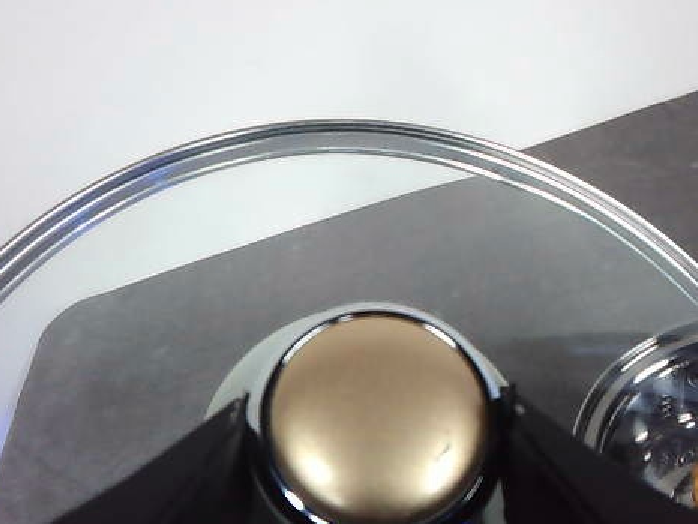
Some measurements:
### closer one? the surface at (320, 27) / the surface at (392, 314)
The surface at (392, 314).

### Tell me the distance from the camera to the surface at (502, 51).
0.761 meters.

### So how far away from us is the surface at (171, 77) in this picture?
0.729 meters.

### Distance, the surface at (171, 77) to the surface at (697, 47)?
0.600 meters.

